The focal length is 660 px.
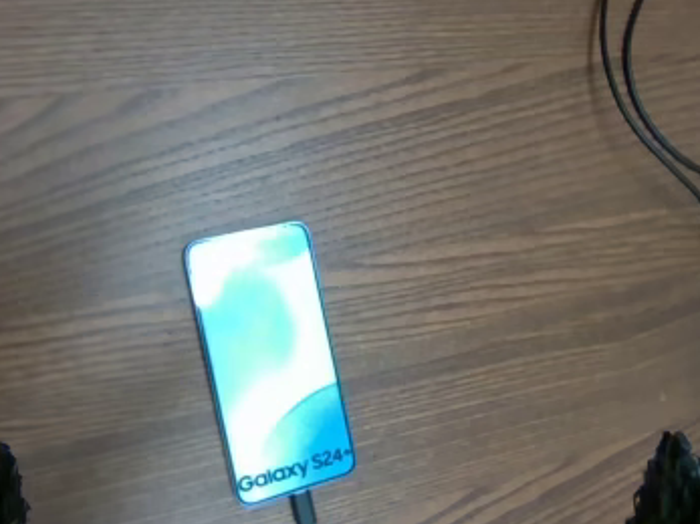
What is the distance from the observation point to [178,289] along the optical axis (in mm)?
382

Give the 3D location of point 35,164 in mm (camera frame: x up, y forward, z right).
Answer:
(54, 359, -174)

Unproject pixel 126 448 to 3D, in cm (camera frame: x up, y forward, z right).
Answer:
(-10.5, 37.0, -12.6)

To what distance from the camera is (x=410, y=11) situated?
0.440 m

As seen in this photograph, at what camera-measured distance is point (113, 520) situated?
36.6cm

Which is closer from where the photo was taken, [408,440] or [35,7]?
[35,7]

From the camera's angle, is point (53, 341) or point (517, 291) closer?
point (53, 341)

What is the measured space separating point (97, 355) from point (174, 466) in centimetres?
7.8

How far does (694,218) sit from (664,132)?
7.3cm

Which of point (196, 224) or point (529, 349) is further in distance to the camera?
point (529, 349)

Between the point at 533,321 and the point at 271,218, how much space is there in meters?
0.199

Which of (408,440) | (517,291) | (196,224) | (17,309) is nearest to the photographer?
(17,309)

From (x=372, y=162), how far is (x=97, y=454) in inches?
9.43

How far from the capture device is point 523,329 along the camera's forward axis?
1.508 ft

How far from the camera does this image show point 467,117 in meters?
0.451

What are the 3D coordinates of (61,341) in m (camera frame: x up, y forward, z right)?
(-0.044, 0.361, -0.159)

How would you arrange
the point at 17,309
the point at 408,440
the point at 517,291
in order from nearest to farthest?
the point at 17,309 → the point at 408,440 → the point at 517,291

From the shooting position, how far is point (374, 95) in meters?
0.429

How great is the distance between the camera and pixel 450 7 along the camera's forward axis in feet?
1.479

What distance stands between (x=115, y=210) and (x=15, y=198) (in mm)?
53

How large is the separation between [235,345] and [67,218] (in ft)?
0.388

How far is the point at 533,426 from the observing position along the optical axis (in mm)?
459

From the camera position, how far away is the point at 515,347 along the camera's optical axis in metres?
0.457
